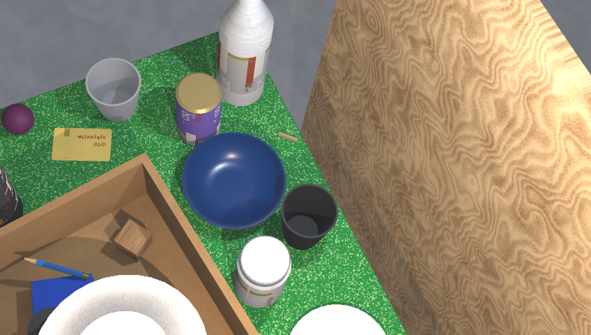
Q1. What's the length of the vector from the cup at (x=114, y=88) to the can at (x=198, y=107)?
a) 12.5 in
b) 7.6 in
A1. b) 7.6 in

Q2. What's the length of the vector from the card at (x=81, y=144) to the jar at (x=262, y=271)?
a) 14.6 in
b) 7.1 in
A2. a) 14.6 in

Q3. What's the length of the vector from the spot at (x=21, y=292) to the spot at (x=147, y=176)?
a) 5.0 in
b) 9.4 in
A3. b) 9.4 in

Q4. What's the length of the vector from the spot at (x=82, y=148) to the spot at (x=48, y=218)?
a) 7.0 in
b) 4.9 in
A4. a) 7.0 in

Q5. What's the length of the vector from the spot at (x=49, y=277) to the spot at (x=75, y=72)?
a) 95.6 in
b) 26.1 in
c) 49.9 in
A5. c) 49.9 in

